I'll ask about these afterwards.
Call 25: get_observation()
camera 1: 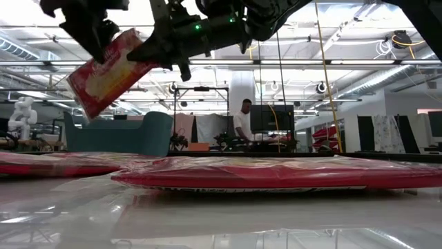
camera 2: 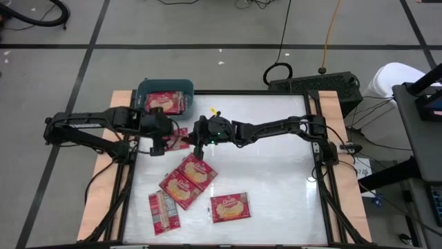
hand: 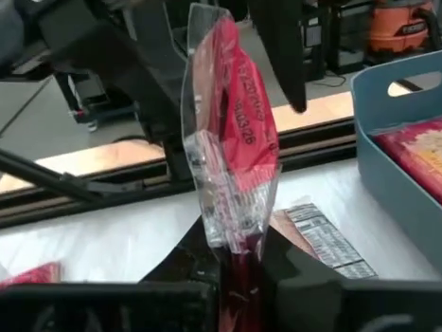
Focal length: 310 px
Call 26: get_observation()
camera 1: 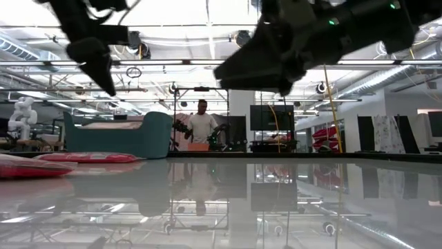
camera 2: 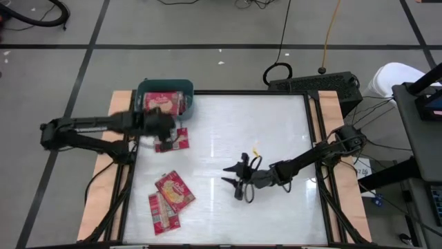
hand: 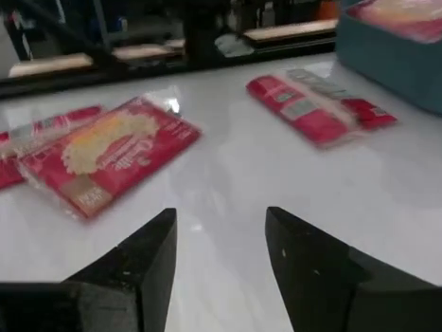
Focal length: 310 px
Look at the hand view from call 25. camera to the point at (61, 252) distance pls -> approximately 352 mm
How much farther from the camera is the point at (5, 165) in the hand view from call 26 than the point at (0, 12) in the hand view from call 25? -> 182 mm
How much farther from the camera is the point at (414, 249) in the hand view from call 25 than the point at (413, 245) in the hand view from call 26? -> 64 mm
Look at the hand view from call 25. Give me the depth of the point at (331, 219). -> approximately 338 mm
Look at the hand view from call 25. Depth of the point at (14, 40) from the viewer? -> approximately 115 mm
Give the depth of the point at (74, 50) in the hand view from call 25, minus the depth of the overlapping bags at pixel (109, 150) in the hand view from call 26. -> -180 mm
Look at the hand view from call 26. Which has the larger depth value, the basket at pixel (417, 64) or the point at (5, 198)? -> the basket at pixel (417, 64)
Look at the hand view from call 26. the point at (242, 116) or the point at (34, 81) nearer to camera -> the point at (242, 116)
